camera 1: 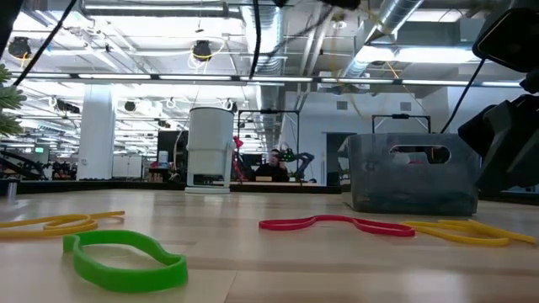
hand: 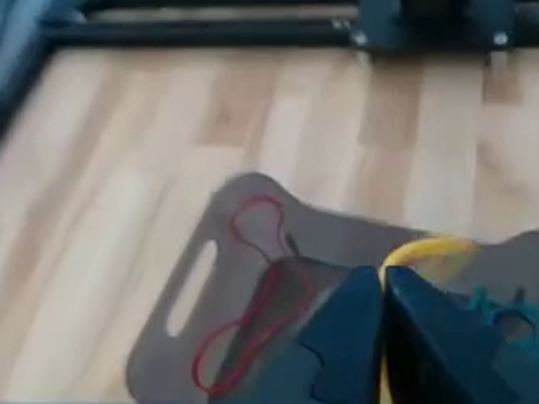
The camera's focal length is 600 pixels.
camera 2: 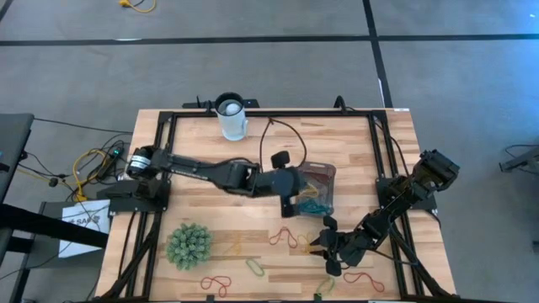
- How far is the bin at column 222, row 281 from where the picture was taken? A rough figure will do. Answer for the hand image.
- 35 cm.
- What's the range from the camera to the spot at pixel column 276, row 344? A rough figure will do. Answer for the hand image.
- 37 cm.
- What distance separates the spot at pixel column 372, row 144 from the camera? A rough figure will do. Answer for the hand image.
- 44 cm.
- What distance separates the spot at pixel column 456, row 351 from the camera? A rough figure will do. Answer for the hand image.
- 7 cm.
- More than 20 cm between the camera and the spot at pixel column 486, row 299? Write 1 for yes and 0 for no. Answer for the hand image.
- 1
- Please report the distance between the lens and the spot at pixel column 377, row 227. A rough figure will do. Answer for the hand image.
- 38 cm.
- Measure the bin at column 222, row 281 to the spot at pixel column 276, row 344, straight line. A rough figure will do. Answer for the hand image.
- 5 cm.
